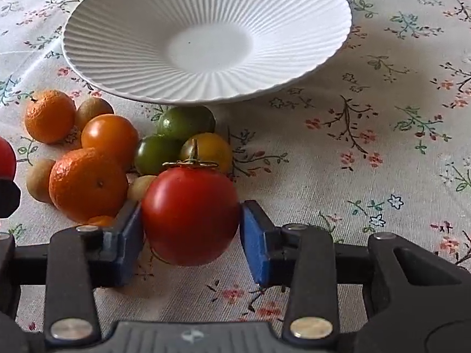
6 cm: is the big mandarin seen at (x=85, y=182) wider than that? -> no
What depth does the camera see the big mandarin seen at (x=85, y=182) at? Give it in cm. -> 19.3 cm
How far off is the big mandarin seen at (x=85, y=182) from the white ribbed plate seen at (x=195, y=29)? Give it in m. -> 0.180 m
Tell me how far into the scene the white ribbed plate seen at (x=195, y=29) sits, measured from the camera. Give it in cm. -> 33.0 cm
